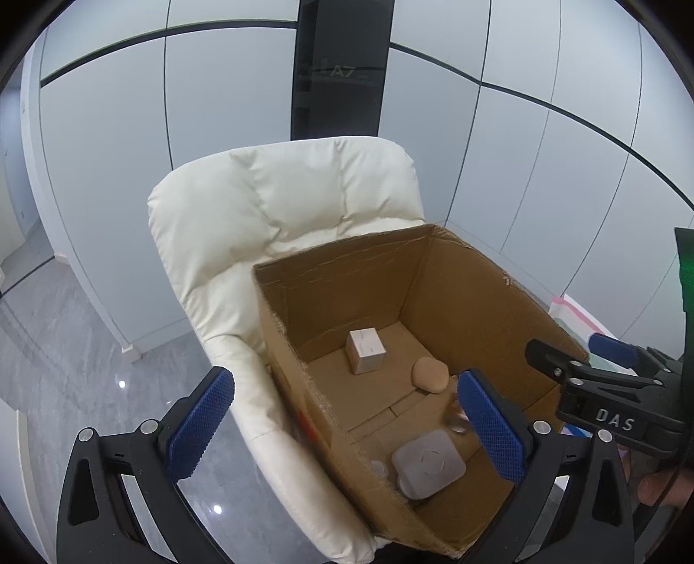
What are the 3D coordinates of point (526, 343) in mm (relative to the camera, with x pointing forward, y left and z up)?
(290, -240, -67)

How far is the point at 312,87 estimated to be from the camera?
64.9 centimetres

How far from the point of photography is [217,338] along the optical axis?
32.3cm

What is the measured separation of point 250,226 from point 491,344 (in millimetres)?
396

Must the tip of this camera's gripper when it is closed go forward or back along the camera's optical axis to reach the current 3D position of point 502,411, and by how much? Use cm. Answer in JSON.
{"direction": "back", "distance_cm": 5.9}

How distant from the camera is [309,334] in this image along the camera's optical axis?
0.390 metres

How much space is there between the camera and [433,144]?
1129 mm

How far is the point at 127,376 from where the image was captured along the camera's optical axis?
73.2cm

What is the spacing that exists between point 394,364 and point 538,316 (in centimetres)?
25.0

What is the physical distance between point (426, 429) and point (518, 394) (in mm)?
150

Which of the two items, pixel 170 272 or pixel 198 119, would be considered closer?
pixel 170 272

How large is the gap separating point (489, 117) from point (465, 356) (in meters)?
1.428

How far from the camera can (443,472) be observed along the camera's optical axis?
289mm

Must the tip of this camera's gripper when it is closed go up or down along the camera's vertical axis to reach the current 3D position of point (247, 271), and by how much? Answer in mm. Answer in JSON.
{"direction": "up", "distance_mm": 66}

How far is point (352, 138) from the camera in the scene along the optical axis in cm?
45.7

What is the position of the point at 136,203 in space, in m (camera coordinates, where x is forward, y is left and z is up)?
(0.546, 0.585, 0.252)

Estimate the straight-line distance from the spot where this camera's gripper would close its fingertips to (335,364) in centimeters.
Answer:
30.7

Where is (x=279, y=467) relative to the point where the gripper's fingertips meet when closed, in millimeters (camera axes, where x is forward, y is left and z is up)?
(79, 63, -131)

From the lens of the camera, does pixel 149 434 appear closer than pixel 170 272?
Yes

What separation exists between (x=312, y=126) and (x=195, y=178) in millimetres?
595

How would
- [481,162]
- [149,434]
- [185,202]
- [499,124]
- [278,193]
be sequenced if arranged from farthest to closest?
[481,162] → [499,124] → [278,193] → [185,202] → [149,434]

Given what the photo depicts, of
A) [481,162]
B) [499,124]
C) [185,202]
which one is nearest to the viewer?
[185,202]

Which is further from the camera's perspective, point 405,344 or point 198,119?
point 198,119

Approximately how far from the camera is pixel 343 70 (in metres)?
0.658

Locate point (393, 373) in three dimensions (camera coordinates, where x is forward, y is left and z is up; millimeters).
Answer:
(425, -80, -133)

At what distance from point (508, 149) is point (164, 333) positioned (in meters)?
1.867

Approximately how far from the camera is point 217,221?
0.326 meters
